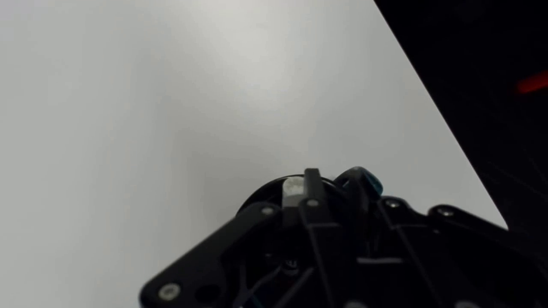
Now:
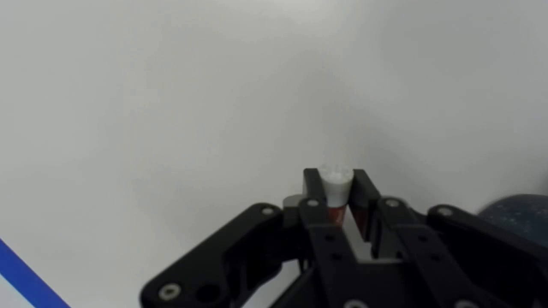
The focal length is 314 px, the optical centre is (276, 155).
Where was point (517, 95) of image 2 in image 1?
[308, 122]
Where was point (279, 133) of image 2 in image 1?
[139, 100]
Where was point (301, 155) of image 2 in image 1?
[149, 120]
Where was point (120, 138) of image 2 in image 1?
[15, 68]
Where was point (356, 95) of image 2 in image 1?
[203, 90]
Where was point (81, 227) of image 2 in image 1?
out of view
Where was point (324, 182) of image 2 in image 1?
moved
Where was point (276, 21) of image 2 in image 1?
[164, 28]
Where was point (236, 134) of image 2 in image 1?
[106, 91]
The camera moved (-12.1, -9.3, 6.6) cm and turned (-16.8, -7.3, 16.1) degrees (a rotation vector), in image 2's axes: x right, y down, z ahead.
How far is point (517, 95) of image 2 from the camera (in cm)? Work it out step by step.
Same point in image 1: (308, 122)
Lens distortion: small
Corrected for the turn = (308, 122) rotated by (16.8, 7.3, -16.1) degrees = (328, 8)
Shift in x = 328 − 517 = -189 px
Pixels from centre = 328 − 276 = 52 px
Depth = (focal length × move right − pixels from centre × move ahead) / shift = (314 × (-12.1) − 52 × 6.6) / (-189) = (-3799.4 − 343.2) / (-189) = -4142.6 / (-189) = 21.9 cm
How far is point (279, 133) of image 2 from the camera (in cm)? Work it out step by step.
Same point in image 1: (139, 100)
Lens distortion: small
Corrected for the turn = (139, 100) rotated by (16.8, 7.3, -16.1) degrees = (152, 42)
Shift in x = 152 − 279 = -127 px
Pixels from centre = 152 − 276 = -124 px
Depth = (focal length × move right − pixels from centre × move ahead) / shift = (314 × (-12.1) − (-124) × 6.6) / (-127) = (-3799.4 − (-818.4)) / (-127) = -2981 / (-127) = 23.5 cm
